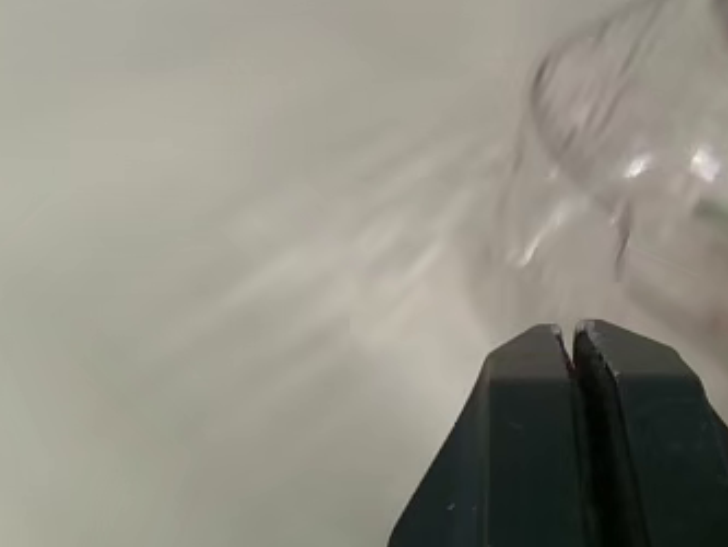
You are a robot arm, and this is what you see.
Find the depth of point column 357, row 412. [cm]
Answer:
23.7 centimetres.
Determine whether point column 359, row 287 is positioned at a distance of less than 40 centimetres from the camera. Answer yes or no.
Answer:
Yes.
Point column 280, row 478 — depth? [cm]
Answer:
22.0 centimetres.
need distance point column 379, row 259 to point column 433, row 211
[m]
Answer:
0.030 metres.
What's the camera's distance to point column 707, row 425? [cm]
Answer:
6.7 centimetres.
